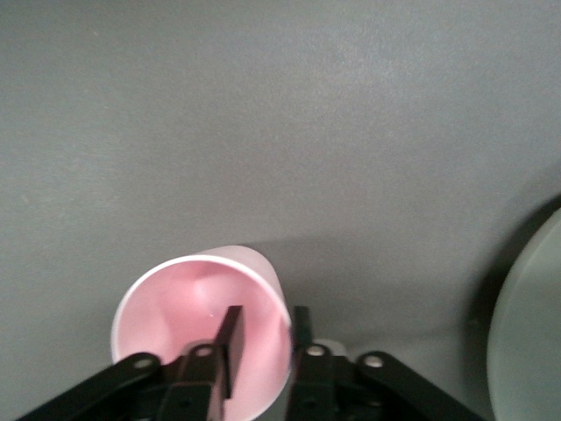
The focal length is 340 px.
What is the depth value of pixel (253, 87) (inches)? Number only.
8.4
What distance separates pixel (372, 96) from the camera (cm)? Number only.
21.2
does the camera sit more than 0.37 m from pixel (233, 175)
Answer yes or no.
no
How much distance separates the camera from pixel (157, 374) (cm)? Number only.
10.9
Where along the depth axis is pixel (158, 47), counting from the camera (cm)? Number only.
21.4
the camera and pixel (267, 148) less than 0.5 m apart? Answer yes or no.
yes
